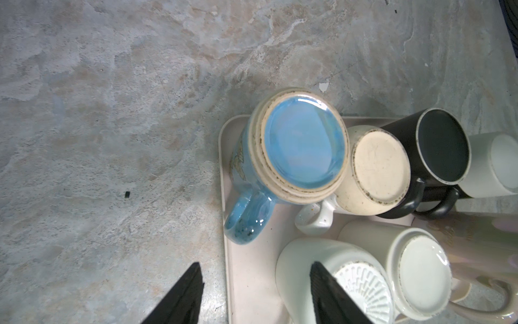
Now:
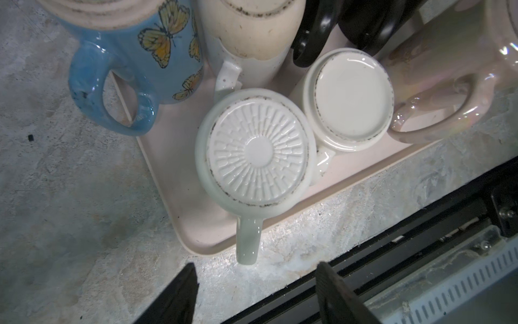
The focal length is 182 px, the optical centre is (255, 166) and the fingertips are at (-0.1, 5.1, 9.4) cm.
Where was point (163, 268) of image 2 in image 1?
out of view
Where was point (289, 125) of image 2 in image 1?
[381, 292]
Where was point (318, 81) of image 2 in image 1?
[402, 255]
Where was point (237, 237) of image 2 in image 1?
out of view
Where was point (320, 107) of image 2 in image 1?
[401, 278]
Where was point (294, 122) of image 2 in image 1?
[385, 290]
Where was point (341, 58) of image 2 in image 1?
[420, 240]
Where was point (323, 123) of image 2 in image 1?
[402, 292]
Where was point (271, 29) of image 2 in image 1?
[381, 209]
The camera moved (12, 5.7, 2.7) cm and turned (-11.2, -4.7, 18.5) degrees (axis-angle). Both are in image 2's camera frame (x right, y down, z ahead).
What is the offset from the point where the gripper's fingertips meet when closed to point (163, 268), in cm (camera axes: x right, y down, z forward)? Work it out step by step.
Match in image 1: out of view, so can't triangulate
Depth by eye ≈ 20.3 cm
Right of the camera ≈ -10.3 cm
Down from the camera ≈ 10.6 cm
Offset = (right, down, depth) - fingertips = (-10.3, 10.6, 20.3) - (-0.1, 5.1, 9.4) = (-10.2, 5.5, 10.9) cm
If I closed now, would that point be between the fingertips? no
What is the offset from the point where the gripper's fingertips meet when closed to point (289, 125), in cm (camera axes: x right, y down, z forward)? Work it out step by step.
Match in image 1: (381, 292)
Lens distortion: small
With the camera's turn undone = (381, 292) rotated by (11.2, 4.7, -18.5) degrees = (420, 206)
Parallax in x = 420 - 289 = 131 px
Pixels from centre = 420 - 255 = 165 px
Depth = (focal length * move right - pixels from centre * move ahead) / parallax = (182 * 12 - 165 * 2.7) / 131 = (2184 - 445.5) / 131 = 1738.5 / 131 = 13.3 cm
Right of the camera ≈ 2.5 cm
Down from the camera ≈ -2.8 cm
Offset = (right, down, depth) - fingertips = (2.5, -2.8, 13.3) - (-0.1, 5.1, 9.4) = (2.6, -7.9, 3.9) cm
If I closed now, would that point be between the fingertips? no
